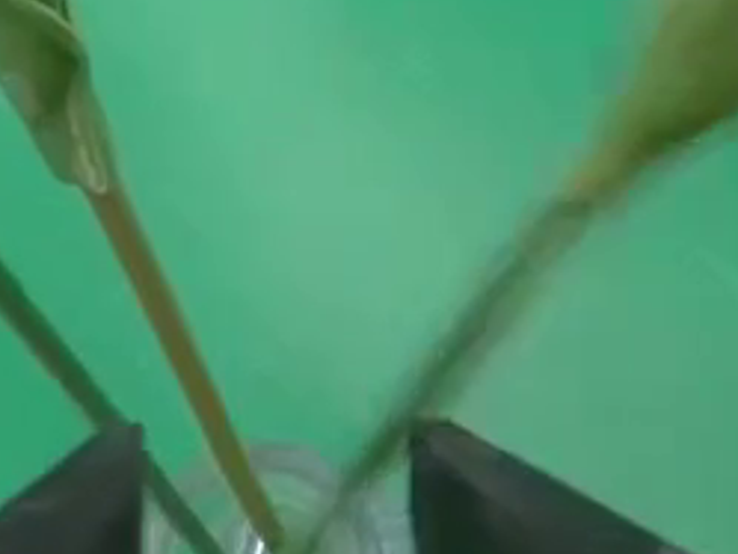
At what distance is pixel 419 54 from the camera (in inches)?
11.85

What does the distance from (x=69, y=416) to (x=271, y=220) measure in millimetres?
82

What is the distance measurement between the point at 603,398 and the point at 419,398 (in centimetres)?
4.6

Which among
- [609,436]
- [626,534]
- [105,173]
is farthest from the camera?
[609,436]

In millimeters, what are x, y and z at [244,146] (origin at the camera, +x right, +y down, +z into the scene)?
(-39, -40, 294)

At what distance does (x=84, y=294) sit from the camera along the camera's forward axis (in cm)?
28.1

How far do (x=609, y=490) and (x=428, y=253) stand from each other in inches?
3.07

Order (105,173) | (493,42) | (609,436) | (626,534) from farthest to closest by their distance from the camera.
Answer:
1. (493,42)
2. (609,436)
3. (105,173)
4. (626,534)

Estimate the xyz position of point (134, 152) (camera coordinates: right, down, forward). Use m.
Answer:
(-0.074, -0.039, 0.296)

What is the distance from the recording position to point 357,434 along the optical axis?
0.262 metres

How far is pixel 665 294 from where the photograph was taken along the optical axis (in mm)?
271

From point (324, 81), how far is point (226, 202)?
49 millimetres

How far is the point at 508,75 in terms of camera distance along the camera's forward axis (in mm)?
296

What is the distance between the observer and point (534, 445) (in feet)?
0.849

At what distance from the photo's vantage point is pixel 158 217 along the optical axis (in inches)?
11.31

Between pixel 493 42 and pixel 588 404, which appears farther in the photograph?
pixel 493 42

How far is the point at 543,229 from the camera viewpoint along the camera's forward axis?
0.915 feet

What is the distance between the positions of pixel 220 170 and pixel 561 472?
12.9 centimetres

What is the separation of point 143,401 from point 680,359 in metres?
0.143

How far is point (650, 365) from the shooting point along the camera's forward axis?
10.42 inches

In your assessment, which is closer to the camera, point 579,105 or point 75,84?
point 75,84

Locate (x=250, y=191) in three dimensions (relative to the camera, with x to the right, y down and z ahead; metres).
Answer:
(-0.036, -0.026, 0.289)
